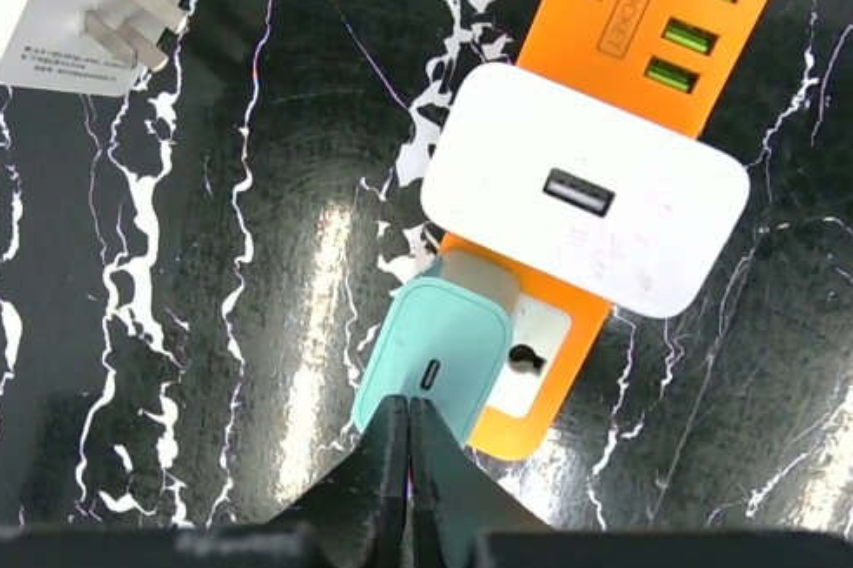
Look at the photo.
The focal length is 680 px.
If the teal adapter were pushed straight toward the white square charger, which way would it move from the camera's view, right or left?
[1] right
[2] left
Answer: 1
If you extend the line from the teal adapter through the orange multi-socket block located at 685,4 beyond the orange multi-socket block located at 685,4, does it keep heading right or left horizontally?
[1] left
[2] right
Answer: 2
